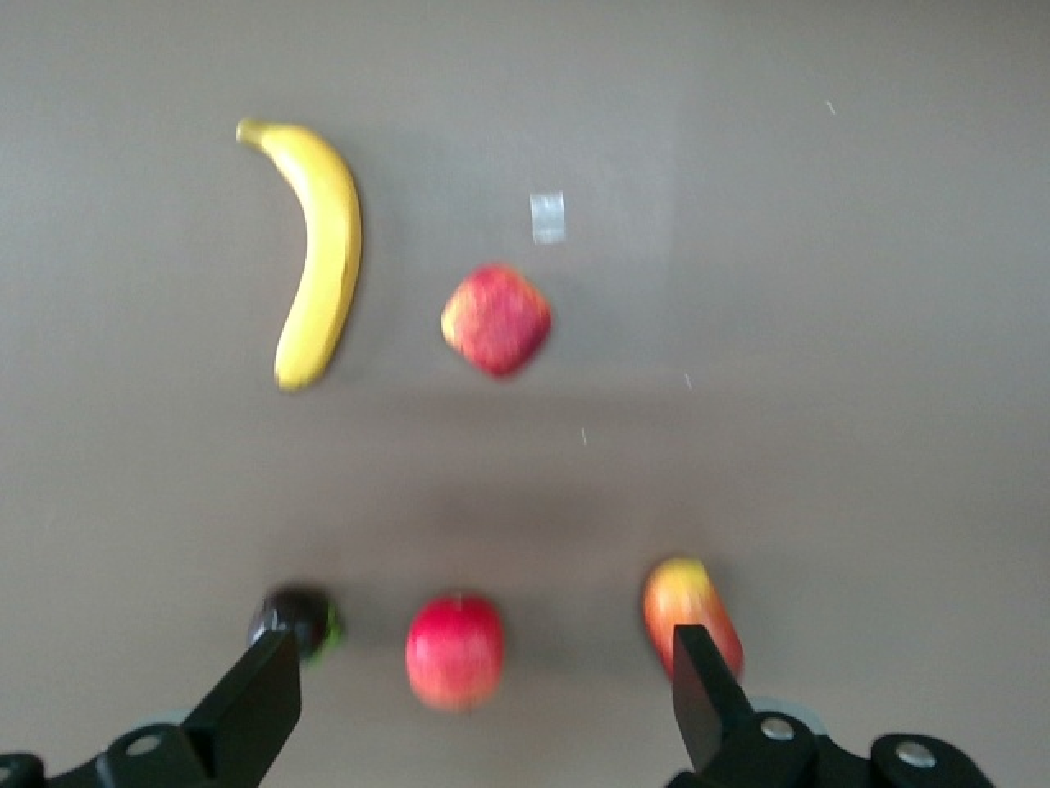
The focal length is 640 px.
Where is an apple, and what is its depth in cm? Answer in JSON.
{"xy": [494, 320], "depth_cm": 42.6}
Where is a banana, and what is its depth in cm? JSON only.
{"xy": [320, 248], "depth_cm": 43.9}
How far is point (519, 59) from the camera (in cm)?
44.4
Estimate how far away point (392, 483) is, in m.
0.50
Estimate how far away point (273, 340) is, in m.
0.48
